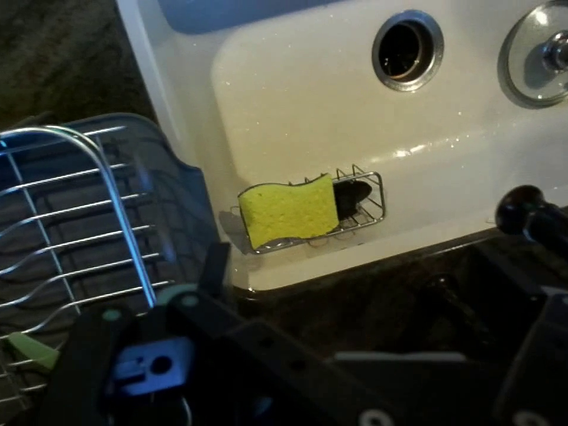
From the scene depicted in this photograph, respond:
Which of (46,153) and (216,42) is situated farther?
(216,42)

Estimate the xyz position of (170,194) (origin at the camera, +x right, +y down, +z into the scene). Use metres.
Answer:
(-0.108, -0.017, 0.410)

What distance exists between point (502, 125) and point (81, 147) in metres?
0.651

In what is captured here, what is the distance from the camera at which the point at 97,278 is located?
41.5 centimetres

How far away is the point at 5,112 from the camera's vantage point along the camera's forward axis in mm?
382

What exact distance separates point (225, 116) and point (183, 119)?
0.124 meters

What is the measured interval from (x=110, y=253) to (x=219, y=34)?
0.342 metres

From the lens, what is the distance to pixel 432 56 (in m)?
0.673

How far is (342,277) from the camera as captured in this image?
513 millimetres

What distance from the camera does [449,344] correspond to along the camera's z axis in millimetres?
575

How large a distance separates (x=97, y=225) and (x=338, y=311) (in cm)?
29.3

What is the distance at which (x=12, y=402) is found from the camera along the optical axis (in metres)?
0.441

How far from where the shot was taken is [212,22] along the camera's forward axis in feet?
1.891

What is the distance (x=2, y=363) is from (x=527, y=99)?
795 millimetres

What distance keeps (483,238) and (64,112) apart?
477mm

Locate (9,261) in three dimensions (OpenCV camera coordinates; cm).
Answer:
(-25.4, 4.5, 39.0)

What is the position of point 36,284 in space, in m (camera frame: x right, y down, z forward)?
(-0.235, 0.068, 0.403)

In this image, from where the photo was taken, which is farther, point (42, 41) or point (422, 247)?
point (422, 247)

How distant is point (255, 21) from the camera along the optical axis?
59.5cm

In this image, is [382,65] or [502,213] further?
[382,65]

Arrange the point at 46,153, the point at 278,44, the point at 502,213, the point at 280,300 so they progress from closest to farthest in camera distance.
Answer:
1. the point at 502,213
2. the point at 46,153
3. the point at 280,300
4. the point at 278,44

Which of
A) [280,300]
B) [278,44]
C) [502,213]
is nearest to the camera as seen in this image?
[502,213]

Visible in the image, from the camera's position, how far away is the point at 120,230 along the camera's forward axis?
0.400 meters
